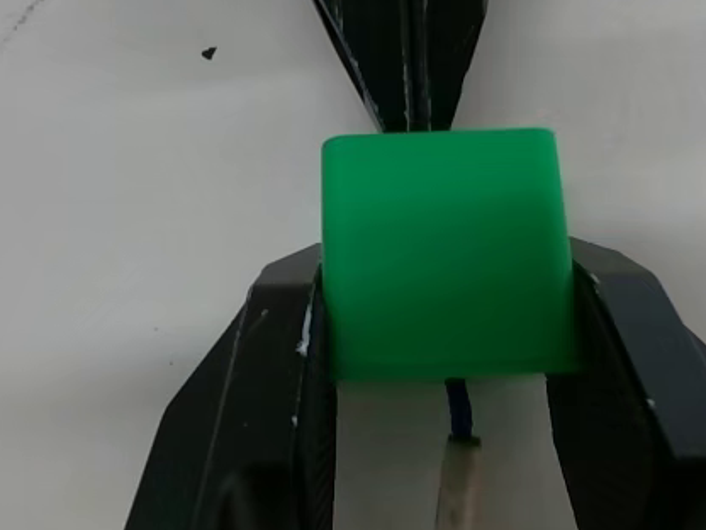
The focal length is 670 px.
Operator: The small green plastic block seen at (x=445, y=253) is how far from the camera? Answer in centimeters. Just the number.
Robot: 7.5
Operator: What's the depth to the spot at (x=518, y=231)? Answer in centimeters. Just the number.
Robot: 7.5
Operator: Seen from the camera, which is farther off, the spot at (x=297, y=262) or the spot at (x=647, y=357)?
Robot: spot at (x=297, y=262)
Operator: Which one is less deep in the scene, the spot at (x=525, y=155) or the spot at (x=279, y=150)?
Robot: spot at (x=525, y=155)
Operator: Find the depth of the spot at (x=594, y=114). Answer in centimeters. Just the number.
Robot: 10.4
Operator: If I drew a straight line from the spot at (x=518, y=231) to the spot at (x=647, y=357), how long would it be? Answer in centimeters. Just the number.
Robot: 1.9
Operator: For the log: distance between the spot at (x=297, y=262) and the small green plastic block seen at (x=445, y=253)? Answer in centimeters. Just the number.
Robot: 2.0
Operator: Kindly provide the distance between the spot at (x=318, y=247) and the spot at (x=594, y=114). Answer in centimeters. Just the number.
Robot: 5.0
